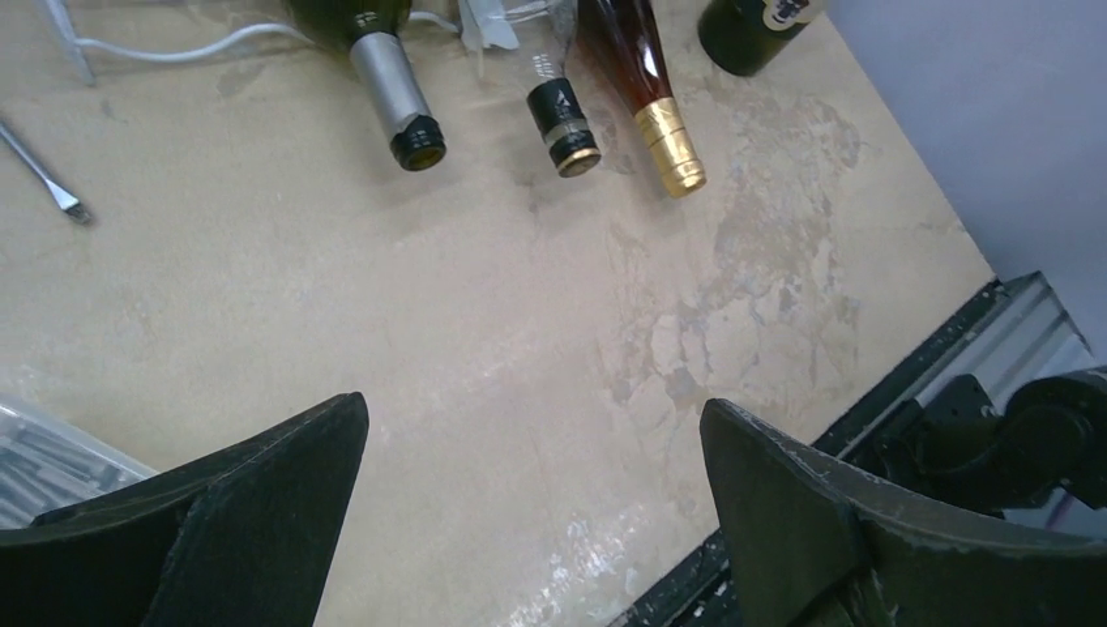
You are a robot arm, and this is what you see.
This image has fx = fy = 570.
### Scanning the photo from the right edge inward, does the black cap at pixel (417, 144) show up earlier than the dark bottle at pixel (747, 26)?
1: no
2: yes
1: no

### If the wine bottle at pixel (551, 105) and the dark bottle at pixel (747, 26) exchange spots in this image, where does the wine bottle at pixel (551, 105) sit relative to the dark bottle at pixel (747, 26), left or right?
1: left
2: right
2: right

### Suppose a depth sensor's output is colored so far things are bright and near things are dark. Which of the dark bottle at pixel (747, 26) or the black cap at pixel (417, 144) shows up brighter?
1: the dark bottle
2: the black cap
1: the dark bottle

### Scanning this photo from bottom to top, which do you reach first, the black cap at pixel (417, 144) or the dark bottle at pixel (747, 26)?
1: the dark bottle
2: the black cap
2: the black cap

